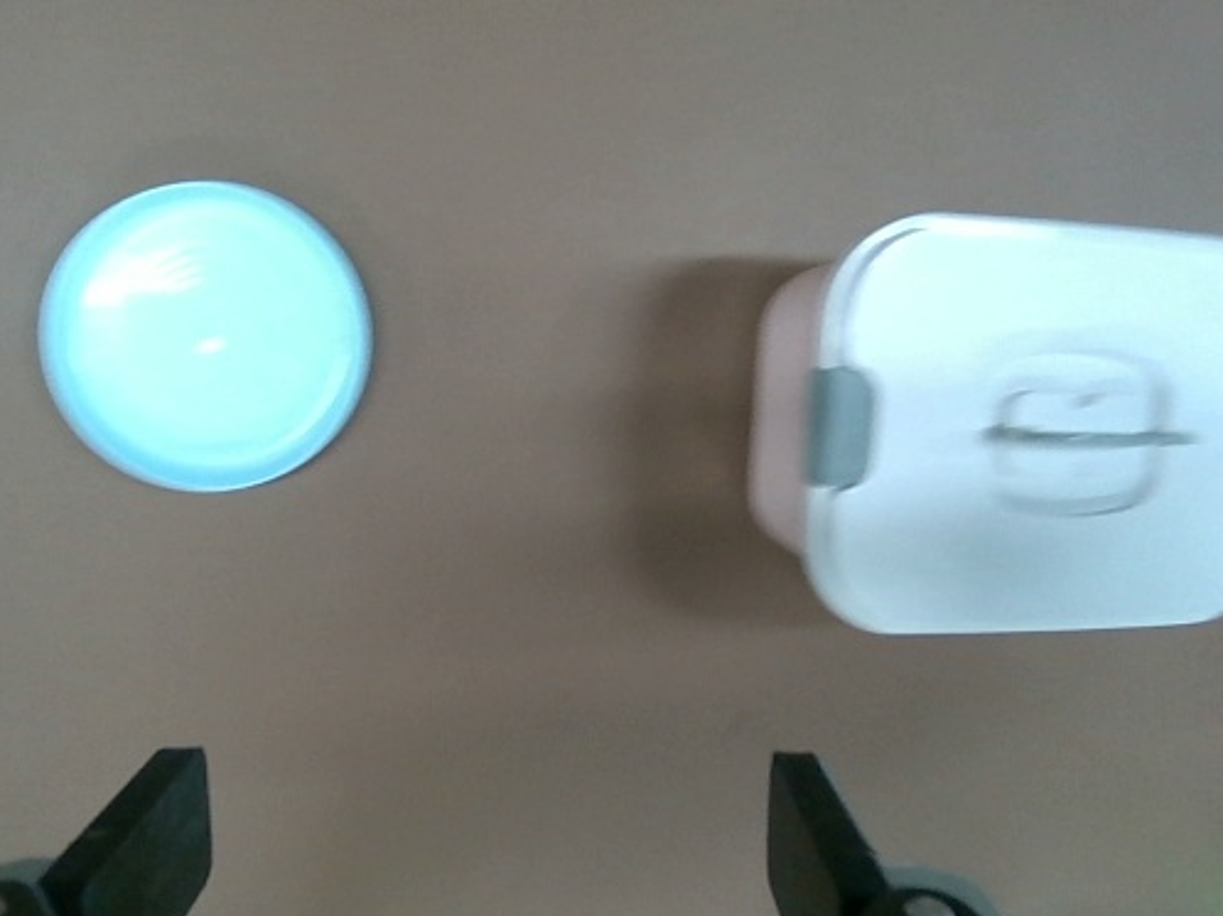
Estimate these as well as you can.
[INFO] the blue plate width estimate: 7.5 inches.
